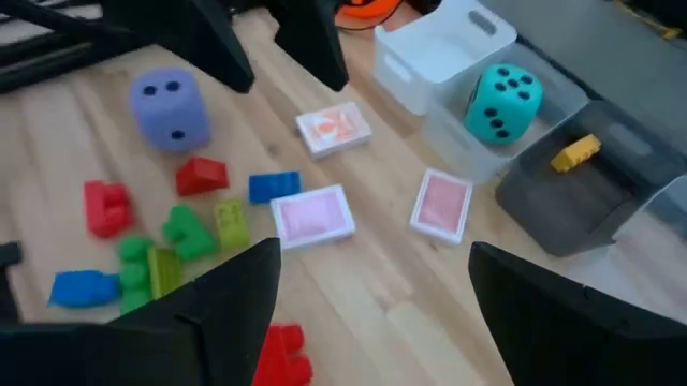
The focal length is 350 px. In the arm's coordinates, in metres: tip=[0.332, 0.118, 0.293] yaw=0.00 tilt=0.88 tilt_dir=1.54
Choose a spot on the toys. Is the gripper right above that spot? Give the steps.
Toys: at (232, 224)
Spot straight below the gripper: (341, 351)
Error right in the image ~ -0.132 m
Error up in the image ~ 0.134 m
Image right, in the arm's axes = (cos(yaw), sin(yaw)) = (cos(0.00), sin(0.00)) = (1.000, 0.000)
Image up, in the arm's axes = (-sin(yaw), cos(yaw)) = (0.000, 1.000)
Move = error right * image right + error up * image up = -0.132 * (1.000, 0.000) + 0.134 * (0.000, 1.000) = (-0.132, 0.134) m
Target = tip + move = (0.332, 0.118) + (-0.132, 0.134) = (0.200, 0.252) m
Length of the move = sqrt((-0.132)**2 + 0.134**2) = 0.188 m
Lined up (within 0.02 m)? 0.188 >= 0.02, so no
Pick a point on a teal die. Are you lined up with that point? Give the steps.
Teal die: at (505, 91)
Spot straight below the gripper: (341, 351)
Error right in the image ~ 0.212 m
Error up in the image ~ 0.310 m
Image right, in the arm's axes = (cos(yaw), sin(yaw)) = (cos(0.00), sin(0.00)) = (1.000, 0.000)
Image up, in the arm's axes = (-sin(yaw), cos(yaw)) = (0.000, 1.000)
Move = error right * image right + error up * image up = 0.212 * (1.000, 0.000) + 0.310 * (0.000, 1.000) = (0.212, 0.310) m
Target = tip + move = (0.332, 0.118) + (0.212, 0.310) = (0.544, 0.428) m
Length of the move = sqrt(0.212**2 + 0.310**2) = 0.376 m
Lined up (within 0.02 m)? 0.376 >= 0.02, so no
